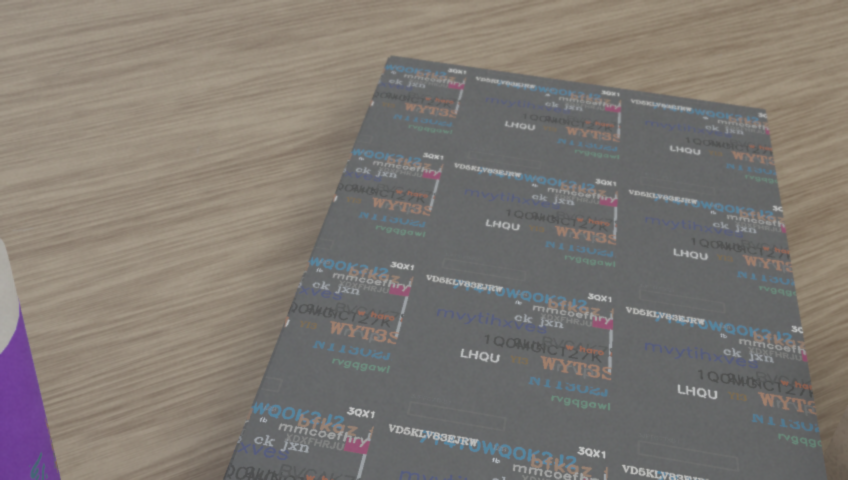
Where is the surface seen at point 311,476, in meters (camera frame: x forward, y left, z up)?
(0.246, 0.026, -0.055)

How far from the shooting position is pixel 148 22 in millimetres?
441

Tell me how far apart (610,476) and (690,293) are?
0.075 metres

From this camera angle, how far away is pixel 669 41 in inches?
18.12

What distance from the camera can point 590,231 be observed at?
0.325 meters

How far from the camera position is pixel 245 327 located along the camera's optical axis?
0.306 metres

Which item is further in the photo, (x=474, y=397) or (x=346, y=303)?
(x=346, y=303)

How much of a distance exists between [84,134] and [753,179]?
0.762 ft

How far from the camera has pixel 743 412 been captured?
0.271 meters

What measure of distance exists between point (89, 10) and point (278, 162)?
136 millimetres

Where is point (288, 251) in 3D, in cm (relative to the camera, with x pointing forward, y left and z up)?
(33.4, 4.3, -0.4)

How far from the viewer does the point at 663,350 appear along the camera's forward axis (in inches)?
11.28

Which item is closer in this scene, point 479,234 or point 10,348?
point 10,348

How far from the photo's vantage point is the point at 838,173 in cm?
38.9

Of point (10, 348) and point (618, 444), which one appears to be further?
point (618, 444)

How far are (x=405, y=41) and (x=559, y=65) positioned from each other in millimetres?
65

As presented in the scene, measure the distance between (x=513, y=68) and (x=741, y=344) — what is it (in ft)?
0.592

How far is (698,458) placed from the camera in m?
0.258

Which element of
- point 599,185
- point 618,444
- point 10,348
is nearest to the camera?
point 10,348

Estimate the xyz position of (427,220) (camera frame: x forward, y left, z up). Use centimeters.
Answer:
(32.3, -0.1, 0.6)

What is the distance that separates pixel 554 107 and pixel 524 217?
0.067 metres

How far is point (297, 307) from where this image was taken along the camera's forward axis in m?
0.289

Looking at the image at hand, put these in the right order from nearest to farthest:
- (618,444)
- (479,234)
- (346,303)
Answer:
(618,444) → (346,303) → (479,234)
